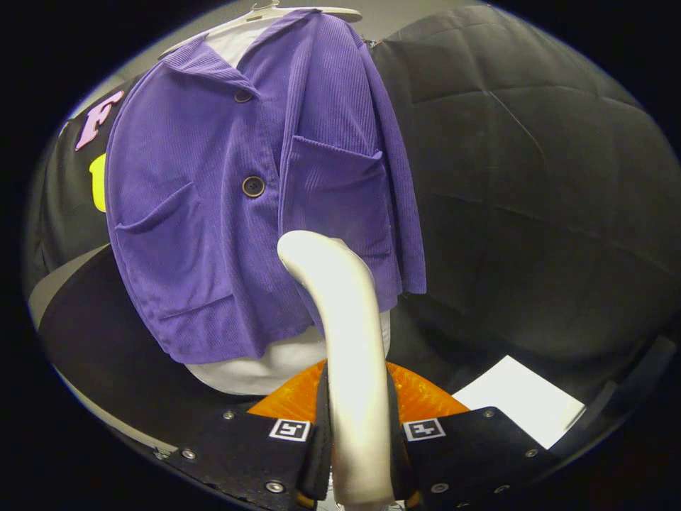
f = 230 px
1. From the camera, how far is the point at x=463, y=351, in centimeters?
60.9
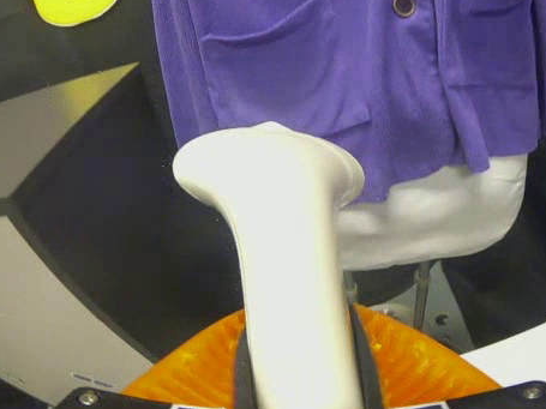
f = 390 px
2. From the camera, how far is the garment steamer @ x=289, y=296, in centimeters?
12.3
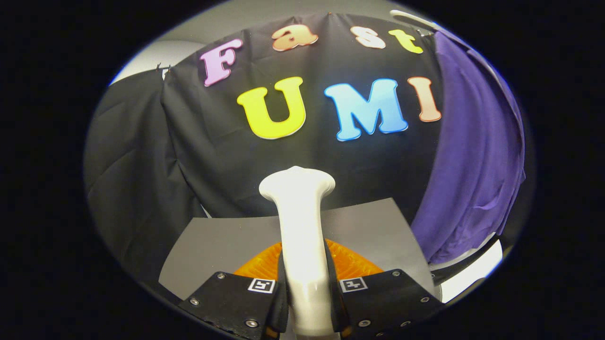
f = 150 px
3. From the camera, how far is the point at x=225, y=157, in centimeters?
66.8
